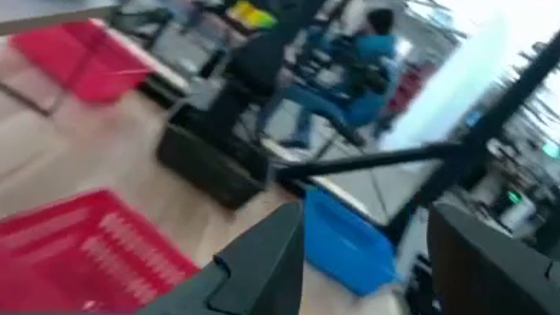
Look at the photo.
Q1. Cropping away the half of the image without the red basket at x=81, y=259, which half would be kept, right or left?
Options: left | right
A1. left

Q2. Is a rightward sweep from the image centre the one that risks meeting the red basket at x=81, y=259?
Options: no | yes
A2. no

